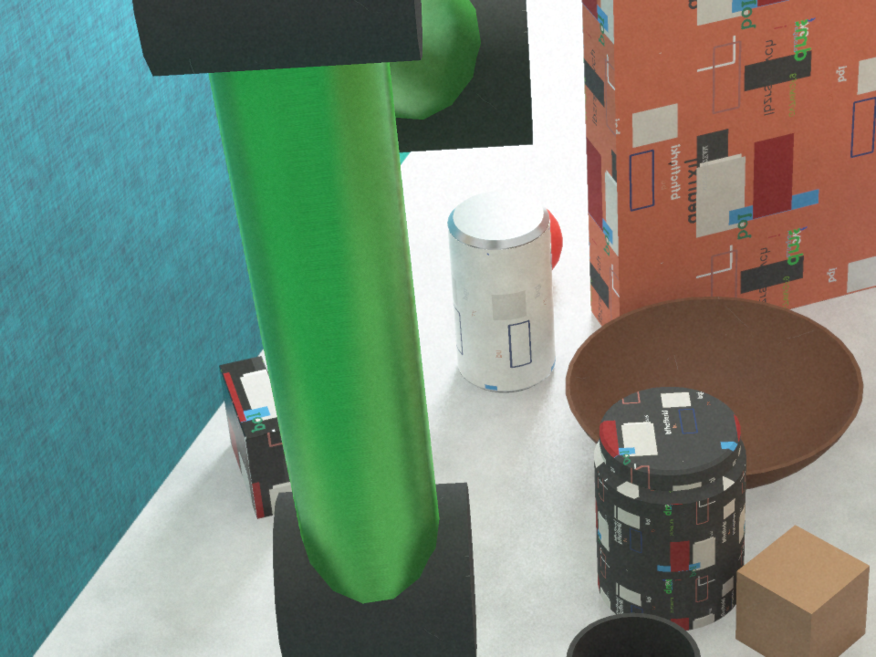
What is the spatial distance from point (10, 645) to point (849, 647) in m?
0.700

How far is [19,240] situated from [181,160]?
24.5 centimetres

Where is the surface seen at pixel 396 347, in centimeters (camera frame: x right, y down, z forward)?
(-1.6, 0.7, 87.0)

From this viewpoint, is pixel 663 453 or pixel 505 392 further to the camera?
pixel 505 392

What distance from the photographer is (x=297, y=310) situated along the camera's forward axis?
2.747 ft

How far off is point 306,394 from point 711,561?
429 millimetres

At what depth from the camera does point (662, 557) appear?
4.051 ft

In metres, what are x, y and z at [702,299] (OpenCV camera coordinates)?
(0.174, -0.019, 1.457)

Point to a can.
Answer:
[502, 290]

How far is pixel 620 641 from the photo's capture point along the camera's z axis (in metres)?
1.181

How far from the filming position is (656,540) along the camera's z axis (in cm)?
122.8

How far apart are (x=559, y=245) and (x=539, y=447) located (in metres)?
0.187

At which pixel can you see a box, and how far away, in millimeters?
(255, 432), 1346 millimeters

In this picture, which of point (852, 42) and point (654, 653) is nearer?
point (654, 653)

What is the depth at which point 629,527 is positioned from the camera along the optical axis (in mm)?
1232

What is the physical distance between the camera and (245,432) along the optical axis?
134.7 centimetres

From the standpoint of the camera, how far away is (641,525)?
1.226 meters

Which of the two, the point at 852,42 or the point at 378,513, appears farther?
the point at 852,42

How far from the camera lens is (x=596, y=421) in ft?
4.591
